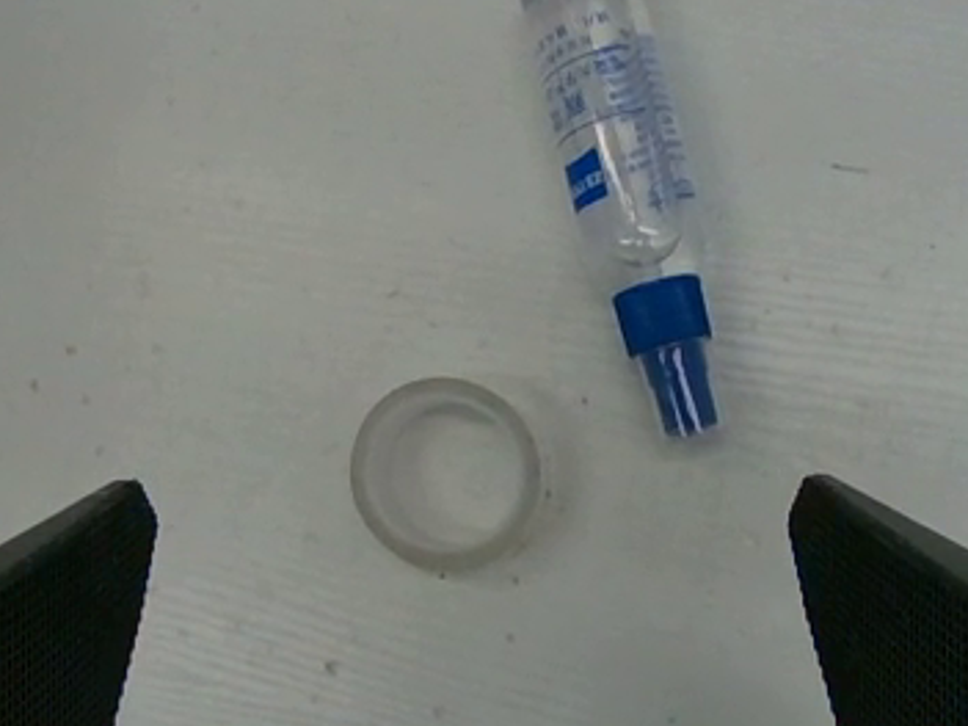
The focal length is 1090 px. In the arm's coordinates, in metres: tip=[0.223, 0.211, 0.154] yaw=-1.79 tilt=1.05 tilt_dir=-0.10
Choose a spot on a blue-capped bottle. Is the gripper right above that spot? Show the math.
Blue-capped bottle: at (616, 136)
Spot straight below the gripper: (594, 505)
Gap right in the picture ≈ 0.011 m
Gap up in the picture ≈ 0.090 m
Picture right, in the arm's axes = (cos(yaw), sin(yaw)) = (cos(-1.79), sin(-1.79)) = (-0.217, -0.976)
Picture up, in the arm's axes = (-sin(yaw), cos(yaw)) = (0.976, -0.217)
Move = gap right × picture right + gap up × picture up = 0.011 × (-0.217, -0.976) + 0.090 × (0.976, -0.217) = (0.085, -0.030) m
Target = tip + move = (0.223, 0.211) + (0.085, -0.030) = (0.308, 0.181) m
Distance to move = √(0.085² + (-0.030)²) = 0.090 m
Lined up (within 0.02 m)? 0.090 ≥ 0.02, so no
